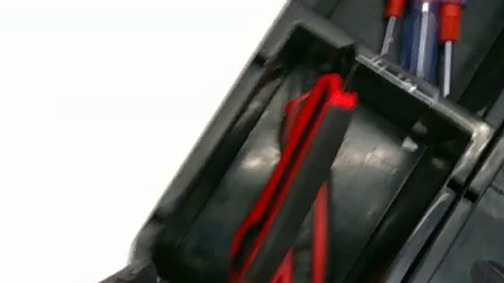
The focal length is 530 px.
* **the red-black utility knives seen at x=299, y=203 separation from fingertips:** 0.118 metres.
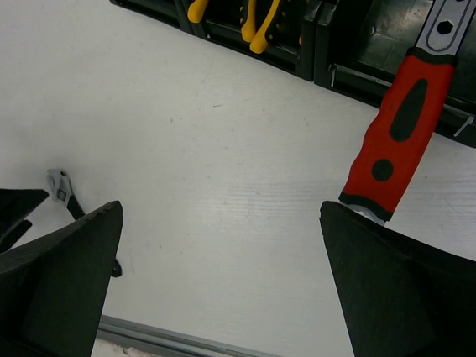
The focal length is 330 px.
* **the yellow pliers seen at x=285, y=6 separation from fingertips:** 0.168 metres.
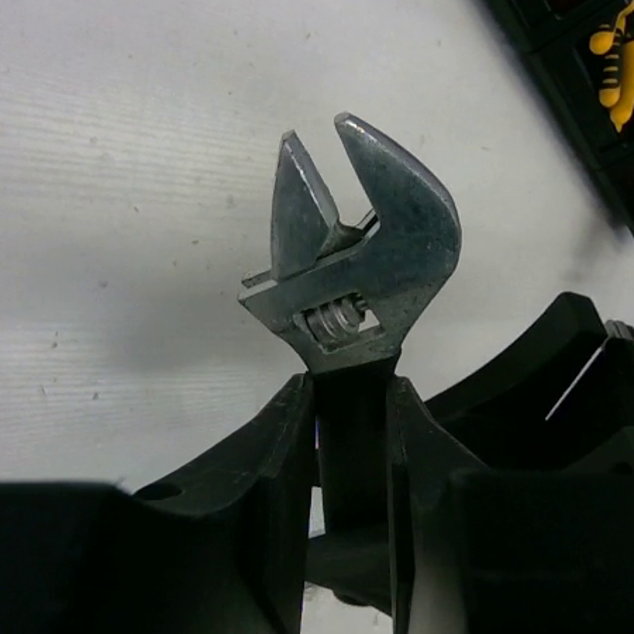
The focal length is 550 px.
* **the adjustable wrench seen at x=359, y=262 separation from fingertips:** 0.045 metres.
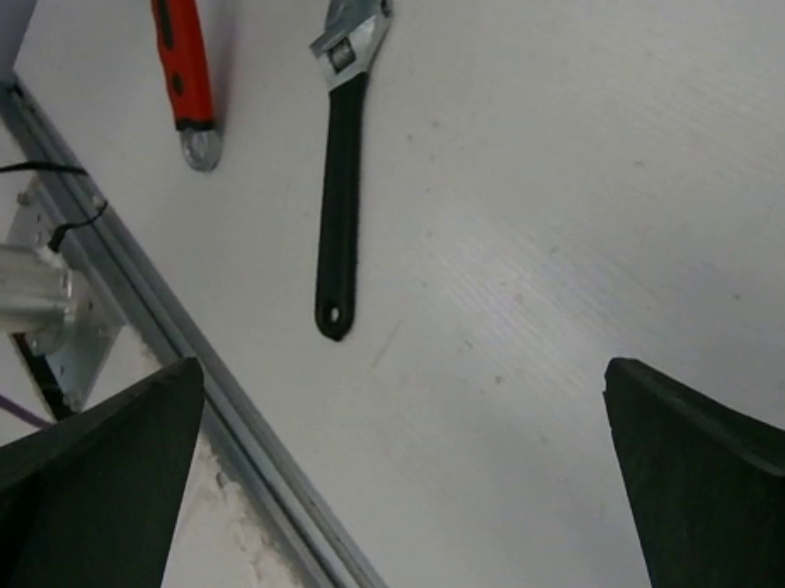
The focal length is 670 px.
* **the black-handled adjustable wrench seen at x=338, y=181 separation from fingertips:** 0.206 metres.
